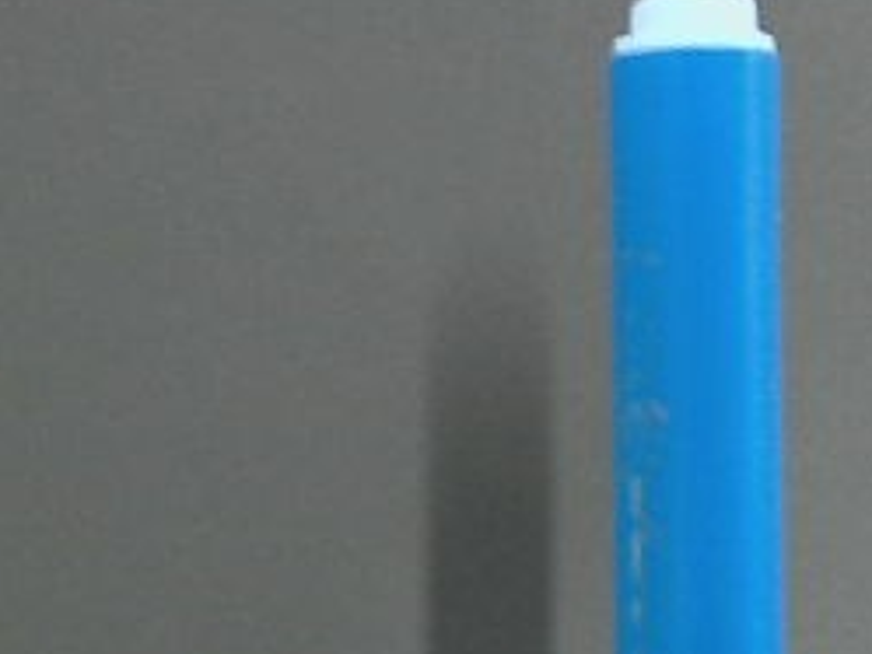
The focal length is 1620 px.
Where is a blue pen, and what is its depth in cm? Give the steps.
Location: (691, 64)
Opposite edges: (618, 472), (779, 471)
Size in pixels = √((779 - 618)² + (472 - 471)²) = 161 px
True size ≈ 1.3 cm
Distance = focal length · true size / size in pixels = 1620 · 1.3 / 161 = 13.1 cm
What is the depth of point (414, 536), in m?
0.201
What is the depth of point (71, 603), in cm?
19.8
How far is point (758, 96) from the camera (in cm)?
13.9
